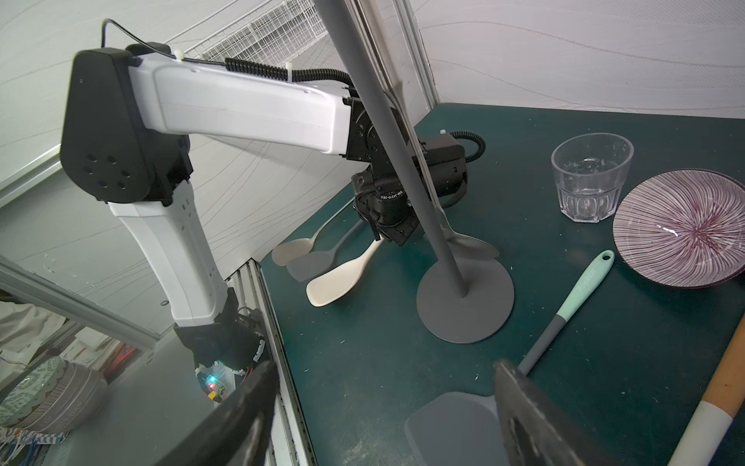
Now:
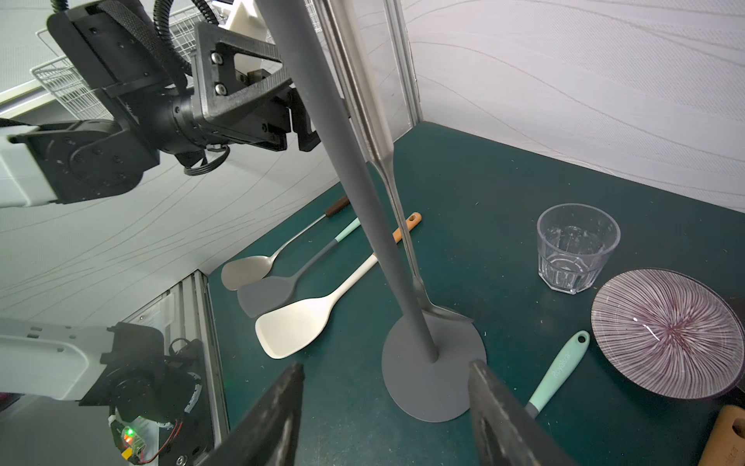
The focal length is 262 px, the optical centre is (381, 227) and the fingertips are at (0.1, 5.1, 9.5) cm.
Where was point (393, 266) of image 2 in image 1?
[414, 190]
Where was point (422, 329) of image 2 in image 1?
[453, 270]
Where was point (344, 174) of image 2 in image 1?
[365, 95]
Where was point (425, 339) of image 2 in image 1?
[455, 279]
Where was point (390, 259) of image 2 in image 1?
[410, 181]
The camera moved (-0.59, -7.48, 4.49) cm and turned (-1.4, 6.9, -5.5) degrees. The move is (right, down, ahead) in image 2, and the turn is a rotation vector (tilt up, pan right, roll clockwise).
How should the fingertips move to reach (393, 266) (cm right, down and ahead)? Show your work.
Same point in image 1: (414, 190)
Lens distortion: small
Corrected for the turn = (414, 190) rotated by (1.4, -6.9, 5.5) degrees = (386, 186)
Parallax in y = 186 - 266 = -80 px
Pixels from centre = 186 - 227 = -41 px
Depth = (focal length * move down - pixels from centre * move ahead) / parallax = (262 * (-7.48) - (-41) * 4.49) / (-80) = (-1959.76 - (-184.09)) / (-80) = -1775.67 / (-80) = 22.2 cm
Right of the camera ~ 1.0 cm
Down from the camera ~ 3.1 cm
Offset = (right, down, depth) - fingertips = (1.0, 3.1, 22.2) - (0.1, 5.1, 9.5) = (0.9, -2.0, 12.7) cm
If I closed now, would that point be between the fingertips? no
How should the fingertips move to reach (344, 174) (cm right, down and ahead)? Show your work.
Same point in image 1: (365, 95)
Lens distortion: small, but non-square pixels can throw off triangulation
Estimated depth ~ 15.6 cm
Right of the camera ~ -2.2 cm
Down from the camera ~ -2.9 cm
Offset = (right, down, depth) - fingertips = (-2.2, -2.9, 15.6) - (0.1, 5.1, 9.5) = (-2.3, -8.0, 6.1) cm
If I closed now, would that point be between the fingertips? no
